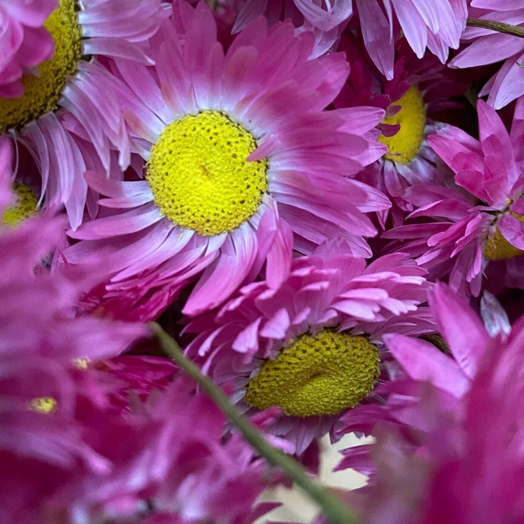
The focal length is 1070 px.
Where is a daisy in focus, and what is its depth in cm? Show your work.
Position in the image: (231, 162)
Edges: (107, 283), (336, 56)
Size in pixels = sqrt((336 - 107)**2 + (283 - 56)**2) = 322 px
Actual size ~ 4.9 cm
Distance from the camera = focal length * actual size / size in pixels = 1070 * 4.9 / 322 = 16.3 cm
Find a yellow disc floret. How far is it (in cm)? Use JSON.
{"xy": [34, 85], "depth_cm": 15.5}
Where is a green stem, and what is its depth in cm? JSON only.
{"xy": [261, 445], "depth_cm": 12.0}
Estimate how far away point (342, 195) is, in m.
0.158
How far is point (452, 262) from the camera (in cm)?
18.4
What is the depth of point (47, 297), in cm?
12.2
